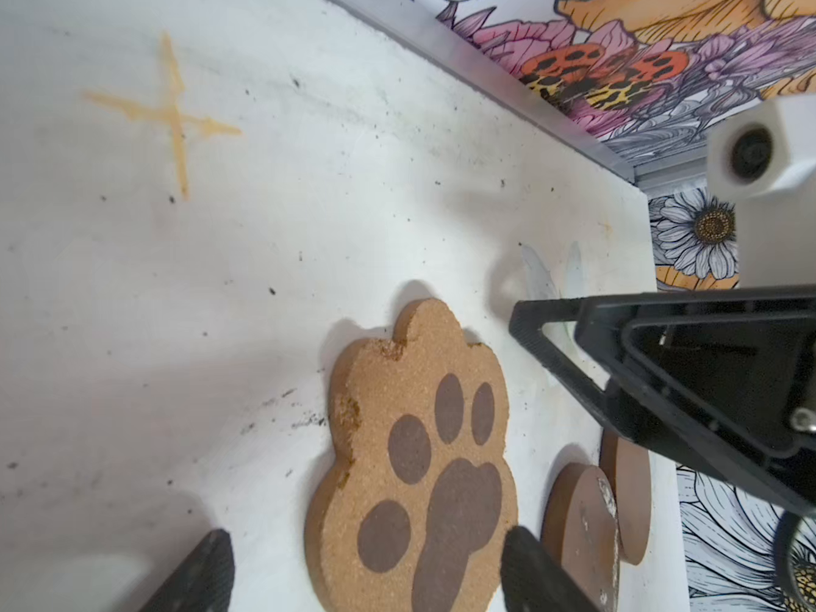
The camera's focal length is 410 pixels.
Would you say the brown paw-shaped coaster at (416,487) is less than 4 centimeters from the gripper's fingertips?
No.
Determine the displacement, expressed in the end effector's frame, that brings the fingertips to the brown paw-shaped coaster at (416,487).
Right: 1.7 centimeters, down: 2.5 centimeters, forward: 4.2 centimeters.
